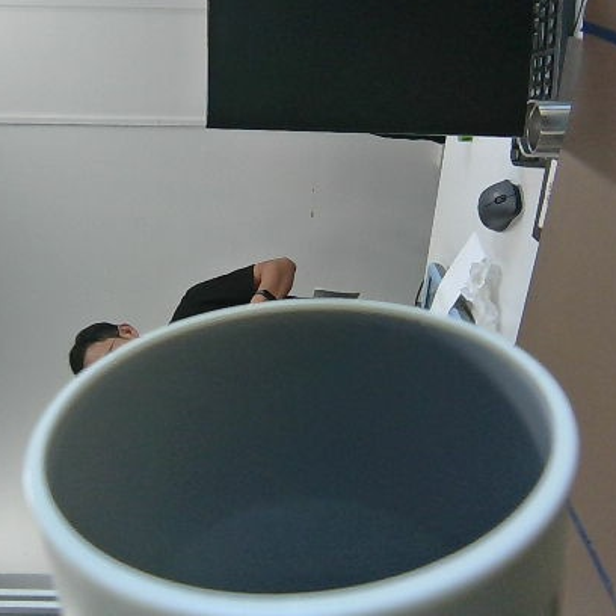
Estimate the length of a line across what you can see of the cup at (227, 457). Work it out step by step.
Real span ~ 8.3 cm
Edge pixels: (26, 457), (575, 457)
Apparent span = 575 - 26 = 549 px
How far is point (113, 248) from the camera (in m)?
2.81
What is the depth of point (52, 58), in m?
2.55
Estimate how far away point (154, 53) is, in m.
2.55
